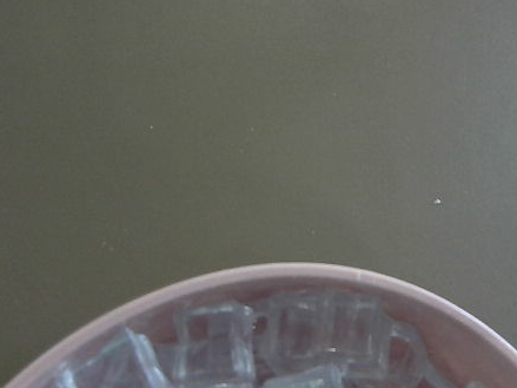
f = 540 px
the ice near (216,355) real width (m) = 0.022
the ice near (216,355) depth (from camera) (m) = 0.175
